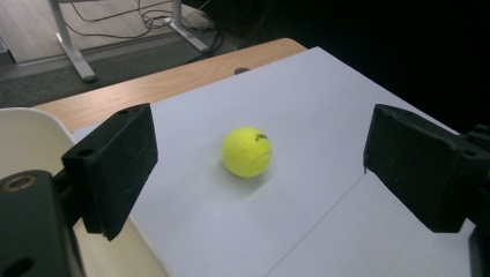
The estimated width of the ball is 6.4 cm.
